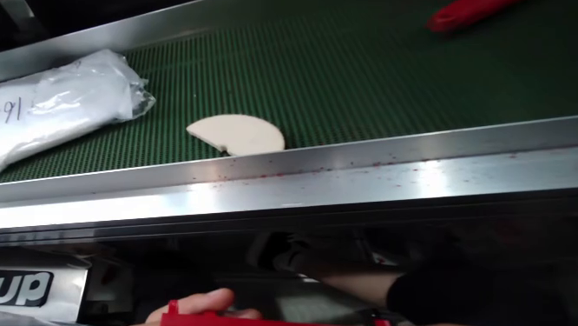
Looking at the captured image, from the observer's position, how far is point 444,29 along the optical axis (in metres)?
0.338

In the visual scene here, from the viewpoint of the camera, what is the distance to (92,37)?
0.356 metres

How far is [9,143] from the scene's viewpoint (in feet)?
0.752

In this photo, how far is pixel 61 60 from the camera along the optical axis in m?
0.349

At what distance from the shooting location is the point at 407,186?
237 mm

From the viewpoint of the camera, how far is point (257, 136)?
0.255m

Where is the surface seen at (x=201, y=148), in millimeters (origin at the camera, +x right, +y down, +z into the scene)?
(-80, -21, 262)

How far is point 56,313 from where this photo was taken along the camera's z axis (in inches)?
12.58

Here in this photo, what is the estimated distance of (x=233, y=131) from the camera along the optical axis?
25.8 centimetres

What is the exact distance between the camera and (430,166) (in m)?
0.246
